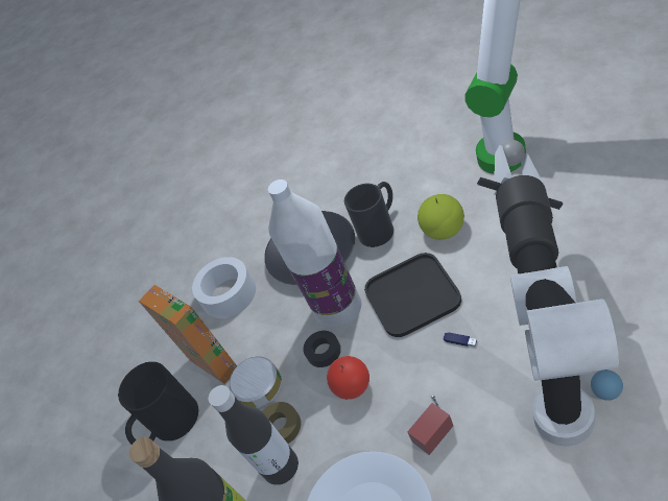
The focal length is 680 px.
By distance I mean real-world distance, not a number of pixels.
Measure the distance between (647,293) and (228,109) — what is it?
3.592 feet

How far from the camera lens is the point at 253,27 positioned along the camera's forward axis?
1.95m

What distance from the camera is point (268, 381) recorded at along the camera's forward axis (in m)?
1.12

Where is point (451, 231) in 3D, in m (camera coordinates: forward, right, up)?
(1.203, 0.208, 0.034)

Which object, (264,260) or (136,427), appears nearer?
(136,427)

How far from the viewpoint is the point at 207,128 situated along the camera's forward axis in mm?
1695

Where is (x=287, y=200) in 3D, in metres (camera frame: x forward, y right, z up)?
(0.997, -0.068, 0.073)

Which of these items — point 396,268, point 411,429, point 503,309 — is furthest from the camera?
point 396,268

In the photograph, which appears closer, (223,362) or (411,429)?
(411,429)

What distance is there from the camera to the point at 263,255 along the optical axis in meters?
1.36

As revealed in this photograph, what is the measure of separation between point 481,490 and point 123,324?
765 mm

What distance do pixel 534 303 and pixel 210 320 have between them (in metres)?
0.72

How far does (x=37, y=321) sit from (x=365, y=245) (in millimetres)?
714

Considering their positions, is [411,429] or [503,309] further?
[503,309]

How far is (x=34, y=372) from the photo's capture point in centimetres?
133.5

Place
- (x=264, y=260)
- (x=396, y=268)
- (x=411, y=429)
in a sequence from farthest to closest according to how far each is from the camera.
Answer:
(x=264, y=260), (x=396, y=268), (x=411, y=429)

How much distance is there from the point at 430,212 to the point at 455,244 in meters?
0.08

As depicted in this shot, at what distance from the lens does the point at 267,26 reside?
6.340ft

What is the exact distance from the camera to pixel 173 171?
162.2 cm

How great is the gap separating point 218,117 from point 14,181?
0.58 m

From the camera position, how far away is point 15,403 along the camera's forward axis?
1297 mm

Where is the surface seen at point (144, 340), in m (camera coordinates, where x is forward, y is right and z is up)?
(1.303, -0.363, -0.173)

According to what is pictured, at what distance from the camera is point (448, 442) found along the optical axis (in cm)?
99.9
